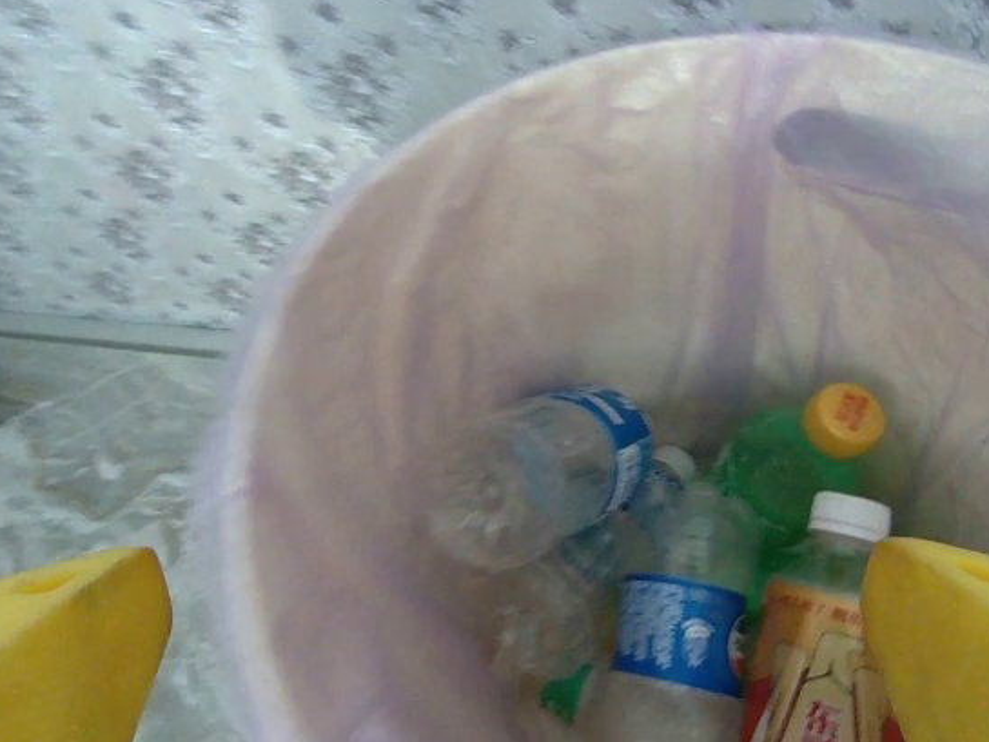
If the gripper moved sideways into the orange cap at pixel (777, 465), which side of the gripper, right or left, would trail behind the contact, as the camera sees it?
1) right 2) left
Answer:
2
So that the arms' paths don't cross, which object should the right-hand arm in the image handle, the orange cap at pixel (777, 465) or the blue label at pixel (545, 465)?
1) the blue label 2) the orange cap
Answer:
2
